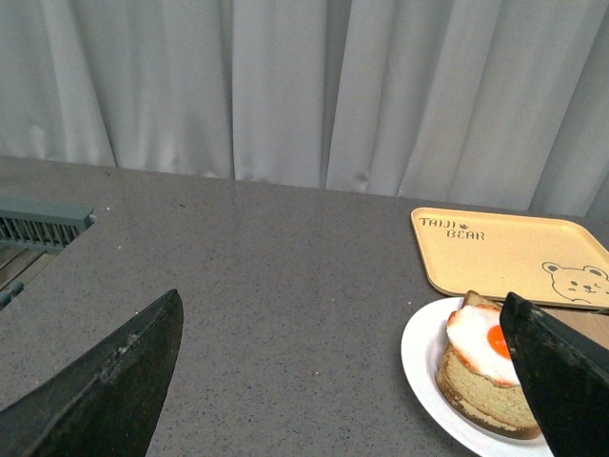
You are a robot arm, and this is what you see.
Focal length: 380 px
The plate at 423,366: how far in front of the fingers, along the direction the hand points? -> 19.1 centimetres
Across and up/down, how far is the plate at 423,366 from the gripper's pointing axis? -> right: 11.4 centimetres and down: 24.6 centimetres
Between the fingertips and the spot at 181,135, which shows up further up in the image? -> the spot at 181,135
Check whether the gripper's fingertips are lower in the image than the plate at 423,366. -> no
